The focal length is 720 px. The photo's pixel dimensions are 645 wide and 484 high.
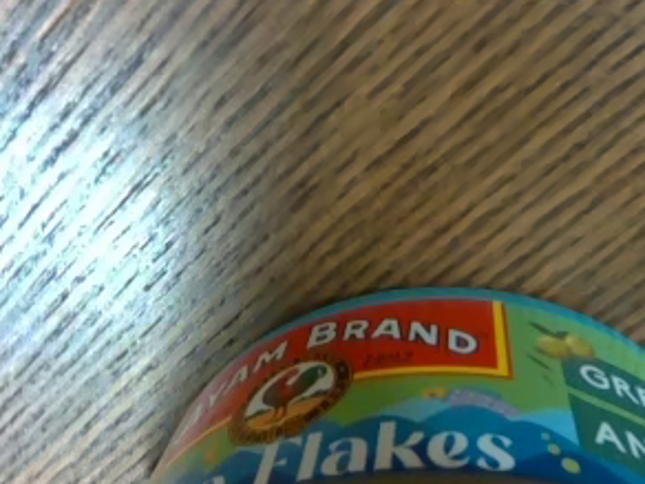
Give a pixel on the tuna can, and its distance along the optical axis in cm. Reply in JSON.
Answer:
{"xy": [431, 443], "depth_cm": 6.2}

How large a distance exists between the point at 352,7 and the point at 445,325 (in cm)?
3.3

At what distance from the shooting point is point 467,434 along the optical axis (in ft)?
0.204

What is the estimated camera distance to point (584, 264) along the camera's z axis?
7.5 cm

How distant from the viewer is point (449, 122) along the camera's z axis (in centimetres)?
7.2

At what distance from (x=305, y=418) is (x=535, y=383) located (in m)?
0.022

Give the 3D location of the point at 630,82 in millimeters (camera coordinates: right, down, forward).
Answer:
(30, -16, 66)

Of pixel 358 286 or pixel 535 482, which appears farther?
pixel 358 286

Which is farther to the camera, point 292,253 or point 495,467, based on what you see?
point 292,253

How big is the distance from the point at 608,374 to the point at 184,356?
0.164 ft

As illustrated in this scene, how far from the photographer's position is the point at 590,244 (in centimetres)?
7.4

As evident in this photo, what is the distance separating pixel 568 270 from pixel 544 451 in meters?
0.023

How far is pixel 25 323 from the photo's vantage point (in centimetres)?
9.2

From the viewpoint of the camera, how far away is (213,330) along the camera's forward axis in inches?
3.46

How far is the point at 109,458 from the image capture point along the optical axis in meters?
0.100

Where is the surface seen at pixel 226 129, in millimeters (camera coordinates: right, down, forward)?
(-9, -12, 77)

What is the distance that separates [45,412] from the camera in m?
0.098
